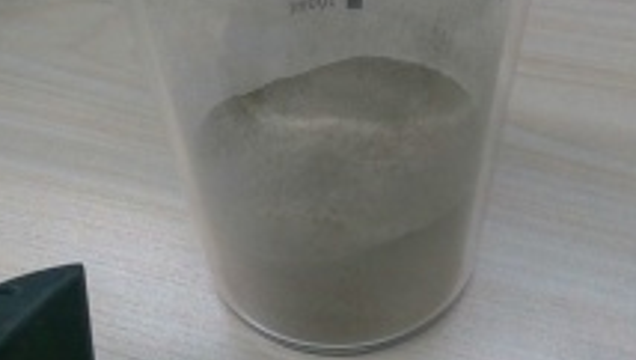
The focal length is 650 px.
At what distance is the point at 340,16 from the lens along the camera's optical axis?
8.0 centimetres

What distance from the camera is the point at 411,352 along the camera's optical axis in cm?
13.4

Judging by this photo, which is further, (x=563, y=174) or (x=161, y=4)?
(x=563, y=174)

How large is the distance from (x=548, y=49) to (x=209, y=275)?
0.127 m

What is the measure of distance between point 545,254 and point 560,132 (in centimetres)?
4.3

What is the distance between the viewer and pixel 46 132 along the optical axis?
0.188 m

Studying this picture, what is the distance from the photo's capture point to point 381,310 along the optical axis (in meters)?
0.123

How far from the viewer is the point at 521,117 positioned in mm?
183

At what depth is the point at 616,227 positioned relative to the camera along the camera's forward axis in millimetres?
154

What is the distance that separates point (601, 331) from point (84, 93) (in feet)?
0.517

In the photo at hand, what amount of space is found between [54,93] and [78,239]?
2.38 inches

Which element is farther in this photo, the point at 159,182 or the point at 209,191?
the point at 159,182

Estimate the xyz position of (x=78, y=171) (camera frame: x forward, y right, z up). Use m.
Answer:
(0.176, -0.064, 0.002)

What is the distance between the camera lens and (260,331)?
13.9 cm

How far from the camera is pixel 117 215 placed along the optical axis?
16.5 cm

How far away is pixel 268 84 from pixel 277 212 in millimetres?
26

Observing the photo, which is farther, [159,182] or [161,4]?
[159,182]

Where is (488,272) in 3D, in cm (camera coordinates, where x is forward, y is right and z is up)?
(14.7, 4.0, -2.1)

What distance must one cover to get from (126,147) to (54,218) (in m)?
0.029

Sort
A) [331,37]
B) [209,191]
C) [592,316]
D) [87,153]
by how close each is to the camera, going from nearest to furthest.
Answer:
[331,37]
[209,191]
[592,316]
[87,153]

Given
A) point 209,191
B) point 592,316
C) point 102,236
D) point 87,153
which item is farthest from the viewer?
point 87,153

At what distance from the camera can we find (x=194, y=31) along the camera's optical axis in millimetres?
86

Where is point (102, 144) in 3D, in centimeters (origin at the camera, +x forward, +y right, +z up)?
(18.3, -6.0, 1.0)
